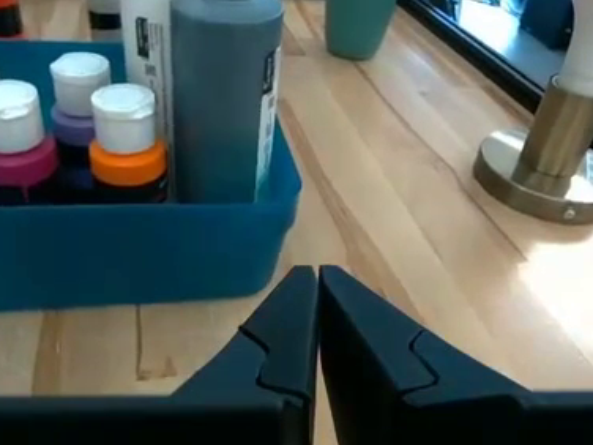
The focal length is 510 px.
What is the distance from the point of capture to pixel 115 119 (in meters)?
0.21

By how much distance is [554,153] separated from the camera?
1.167 ft

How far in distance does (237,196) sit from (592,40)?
0.765 ft

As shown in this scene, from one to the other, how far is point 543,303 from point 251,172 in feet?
0.59

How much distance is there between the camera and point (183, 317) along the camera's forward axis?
255 millimetres

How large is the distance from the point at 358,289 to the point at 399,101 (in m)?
0.41

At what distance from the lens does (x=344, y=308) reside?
3.34 inches

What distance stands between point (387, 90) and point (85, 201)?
13.25 inches

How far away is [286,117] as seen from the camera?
16.90 inches

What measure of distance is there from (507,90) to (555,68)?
3.08 meters

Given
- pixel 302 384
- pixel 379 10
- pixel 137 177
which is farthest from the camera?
pixel 379 10

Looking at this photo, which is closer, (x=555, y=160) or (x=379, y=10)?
(x=555, y=160)

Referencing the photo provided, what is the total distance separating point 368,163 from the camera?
38.7 cm

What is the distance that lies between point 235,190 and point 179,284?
0.177ft

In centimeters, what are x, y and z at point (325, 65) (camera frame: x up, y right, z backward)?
(16.1, 2.9, -52.5)

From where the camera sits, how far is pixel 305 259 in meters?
0.30

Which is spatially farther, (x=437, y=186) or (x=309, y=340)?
(x=437, y=186)

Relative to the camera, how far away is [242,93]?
0.717ft

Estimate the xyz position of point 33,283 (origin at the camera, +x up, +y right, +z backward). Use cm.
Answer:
(-2.8, -12.1, -23.2)

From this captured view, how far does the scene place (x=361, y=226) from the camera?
327mm

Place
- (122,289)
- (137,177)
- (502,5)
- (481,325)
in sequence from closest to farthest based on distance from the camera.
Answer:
(137,177)
(122,289)
(481,325)
(502,5)

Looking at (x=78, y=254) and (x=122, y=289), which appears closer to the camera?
(x=78, y=254)

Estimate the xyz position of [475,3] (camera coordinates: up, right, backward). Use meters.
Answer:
(1.719, 1.405, -4.020)
